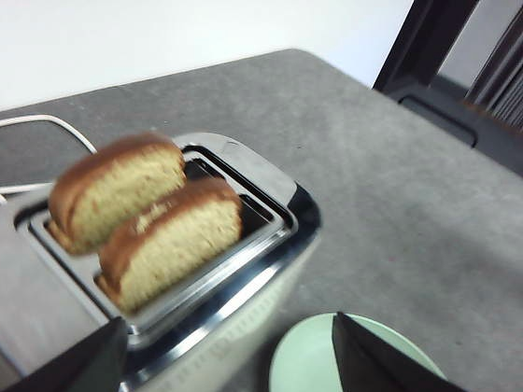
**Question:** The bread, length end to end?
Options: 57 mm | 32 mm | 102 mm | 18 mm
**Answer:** 102 mm

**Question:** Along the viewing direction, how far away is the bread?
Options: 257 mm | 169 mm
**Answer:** 257 mm

